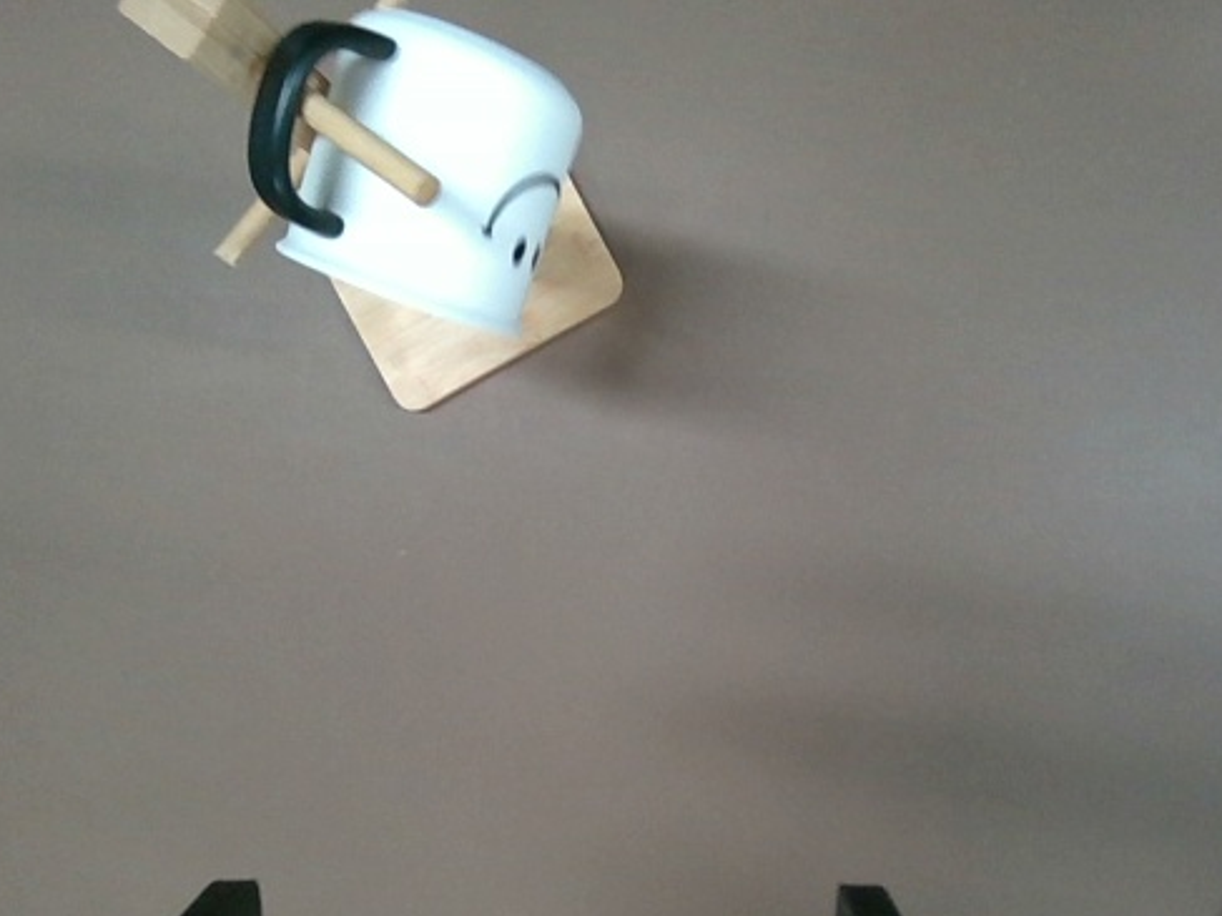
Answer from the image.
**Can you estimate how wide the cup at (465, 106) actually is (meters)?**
Close to 0.10 meters.

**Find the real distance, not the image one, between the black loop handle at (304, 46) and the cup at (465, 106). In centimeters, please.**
Roughly 5 centimeters in a straight line.

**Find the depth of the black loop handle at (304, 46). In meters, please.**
Depth: 0.29 meters.

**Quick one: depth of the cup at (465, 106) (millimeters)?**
308 millimeters or so.

